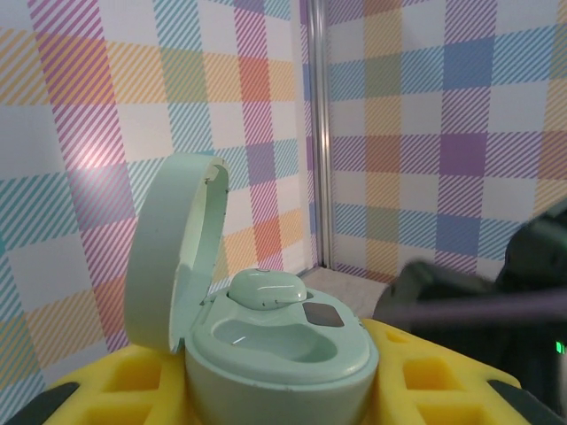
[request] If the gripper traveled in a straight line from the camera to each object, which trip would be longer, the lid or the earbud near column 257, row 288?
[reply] the earbud
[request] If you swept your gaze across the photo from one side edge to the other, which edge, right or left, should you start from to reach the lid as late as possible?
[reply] right
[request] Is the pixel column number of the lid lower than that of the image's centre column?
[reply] yes
